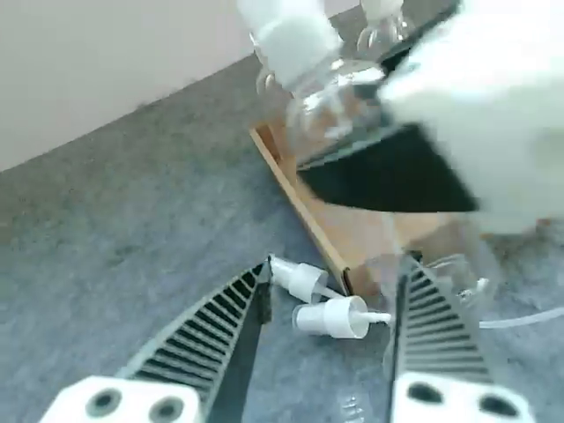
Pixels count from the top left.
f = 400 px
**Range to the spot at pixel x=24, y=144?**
44.1cm

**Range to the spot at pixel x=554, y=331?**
20.7cm

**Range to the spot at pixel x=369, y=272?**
22.4cm

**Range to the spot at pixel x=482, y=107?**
6.2cm

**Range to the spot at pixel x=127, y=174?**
38.7cm

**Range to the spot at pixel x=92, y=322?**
29.2cm

